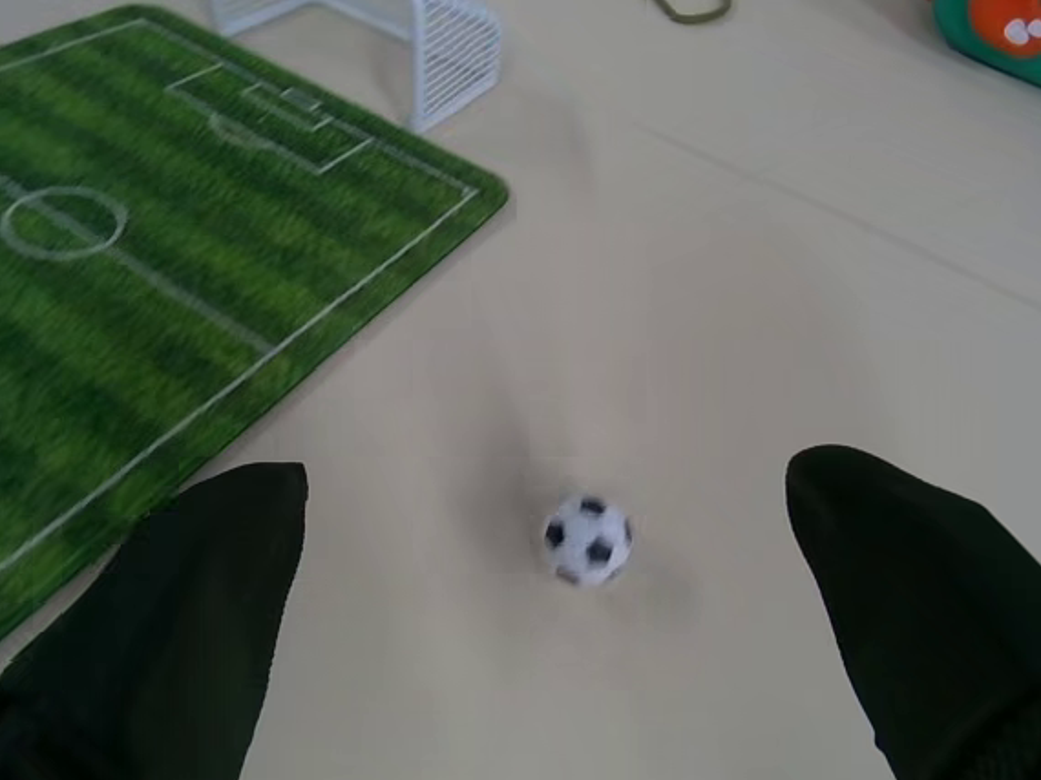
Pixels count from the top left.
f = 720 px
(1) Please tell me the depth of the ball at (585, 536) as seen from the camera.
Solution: About 17.6 centimetres.
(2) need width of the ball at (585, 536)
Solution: Roughly 2.2 centimetres.
